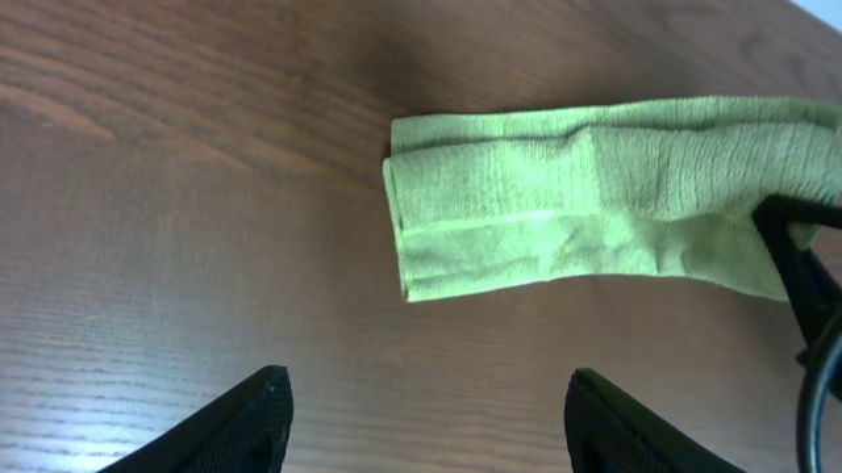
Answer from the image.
For the fingertips to be even with the green cloth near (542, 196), the arm must advance 216 mm.
Measured left/right from the fingertips, the green cloth sits 84 mm right.
